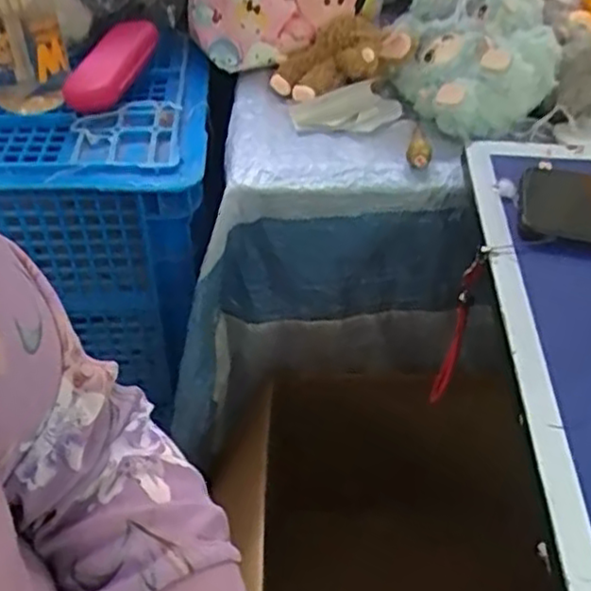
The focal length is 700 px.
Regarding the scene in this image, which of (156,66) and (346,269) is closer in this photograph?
(346,269)

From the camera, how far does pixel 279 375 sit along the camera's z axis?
762 millimetres

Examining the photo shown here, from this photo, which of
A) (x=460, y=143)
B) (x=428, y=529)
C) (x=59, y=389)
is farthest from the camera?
(x=428, y=529)

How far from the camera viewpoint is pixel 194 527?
1.139 ft

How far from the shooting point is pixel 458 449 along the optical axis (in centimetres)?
78.7

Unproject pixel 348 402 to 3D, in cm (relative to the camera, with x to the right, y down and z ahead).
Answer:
(6.4, 12.9, 84.2)

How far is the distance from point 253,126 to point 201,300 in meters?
0.167

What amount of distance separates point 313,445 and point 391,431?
113 millimetres

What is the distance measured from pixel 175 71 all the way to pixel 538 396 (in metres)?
0.487

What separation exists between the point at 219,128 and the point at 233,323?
0.191 metres

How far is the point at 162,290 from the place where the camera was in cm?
66.5

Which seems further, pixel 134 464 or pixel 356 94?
pixel 356 94

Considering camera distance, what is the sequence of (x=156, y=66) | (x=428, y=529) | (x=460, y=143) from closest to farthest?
(x=460, y=143)
(x=156, y=66)
(x=428, y=529)

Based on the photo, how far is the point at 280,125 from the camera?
63.6 centimetres

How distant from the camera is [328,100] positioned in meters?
0.660

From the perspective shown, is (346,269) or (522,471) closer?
(346,269)

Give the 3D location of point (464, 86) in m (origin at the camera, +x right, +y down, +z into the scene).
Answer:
(0.146, -0.181, 0.609)

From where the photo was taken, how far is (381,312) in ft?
2.222

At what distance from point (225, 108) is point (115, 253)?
172mm

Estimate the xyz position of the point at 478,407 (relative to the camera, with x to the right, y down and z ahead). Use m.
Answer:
(0.195, 0.120, 0.747)

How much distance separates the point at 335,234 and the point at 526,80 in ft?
0.695

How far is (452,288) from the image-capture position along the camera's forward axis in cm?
65.4

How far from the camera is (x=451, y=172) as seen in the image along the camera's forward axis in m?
0.596
